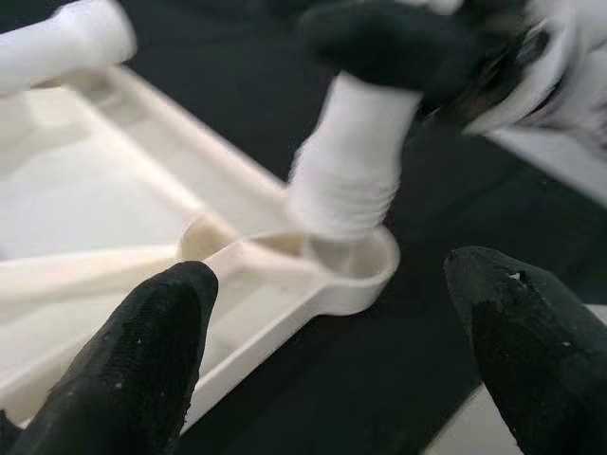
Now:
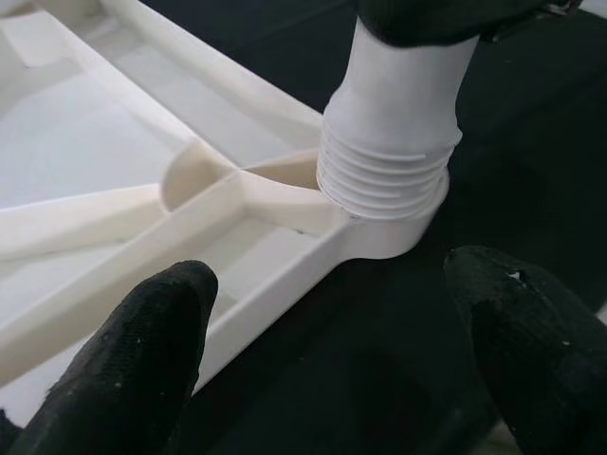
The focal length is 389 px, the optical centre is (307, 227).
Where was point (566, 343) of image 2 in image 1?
on the gripper
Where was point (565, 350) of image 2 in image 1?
on the gripper
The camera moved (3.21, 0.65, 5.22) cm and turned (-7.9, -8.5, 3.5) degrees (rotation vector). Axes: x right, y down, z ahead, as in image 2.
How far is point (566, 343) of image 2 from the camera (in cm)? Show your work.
In image 1: it moves with the camera, so can't triangulate
Depth ≈ 6.2 cm
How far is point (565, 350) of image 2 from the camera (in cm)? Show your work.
In image 1: it moves with the camera, so can't triangulate
Depth ≈ 6.2 cm
